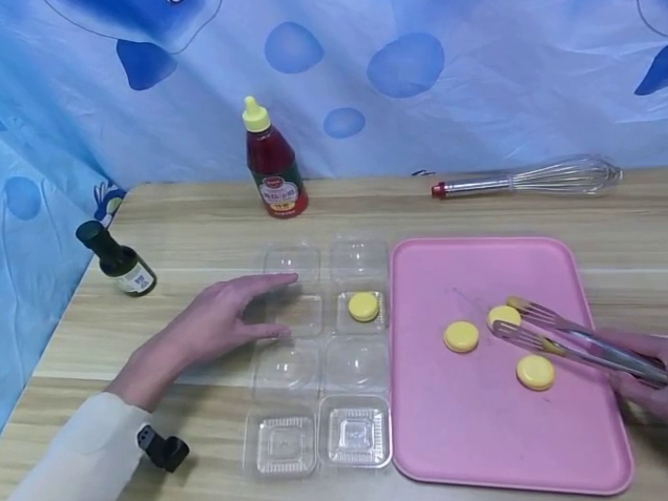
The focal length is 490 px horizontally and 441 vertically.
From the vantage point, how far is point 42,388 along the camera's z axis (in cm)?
60.7

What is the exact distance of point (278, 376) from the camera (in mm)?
567

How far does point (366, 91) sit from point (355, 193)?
0.676 ft

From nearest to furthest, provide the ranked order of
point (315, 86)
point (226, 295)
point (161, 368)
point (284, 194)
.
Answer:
1. point (161, 368)
2. point (226, 295)
3. point (315, 86)
4. point (284, 194)

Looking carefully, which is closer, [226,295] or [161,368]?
[161,368]

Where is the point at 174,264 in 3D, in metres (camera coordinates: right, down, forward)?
(-0.226, 0.022, 0.692)

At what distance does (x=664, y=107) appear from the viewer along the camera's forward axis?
56.4 cm

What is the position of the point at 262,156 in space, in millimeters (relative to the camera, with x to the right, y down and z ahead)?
(-93, -137, 623)

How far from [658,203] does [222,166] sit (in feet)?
2.04

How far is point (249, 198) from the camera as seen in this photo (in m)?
0.77

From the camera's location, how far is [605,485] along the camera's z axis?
0.47m

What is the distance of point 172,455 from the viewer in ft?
1.59

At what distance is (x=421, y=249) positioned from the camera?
25.28 inches

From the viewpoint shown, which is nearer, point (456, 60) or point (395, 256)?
point (456, 60)

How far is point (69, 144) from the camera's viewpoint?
69.8cm

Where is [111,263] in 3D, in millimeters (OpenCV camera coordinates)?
(-281, 17, 616)

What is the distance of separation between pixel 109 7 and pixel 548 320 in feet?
2.01

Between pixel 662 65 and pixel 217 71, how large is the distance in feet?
1.63

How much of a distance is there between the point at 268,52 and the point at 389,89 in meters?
0.15

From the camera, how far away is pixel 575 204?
66.6 centimetres

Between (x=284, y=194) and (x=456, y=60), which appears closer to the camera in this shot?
(x=456, y=60)

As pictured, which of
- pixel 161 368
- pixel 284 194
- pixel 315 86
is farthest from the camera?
pixel 284 194

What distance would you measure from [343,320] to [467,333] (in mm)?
146
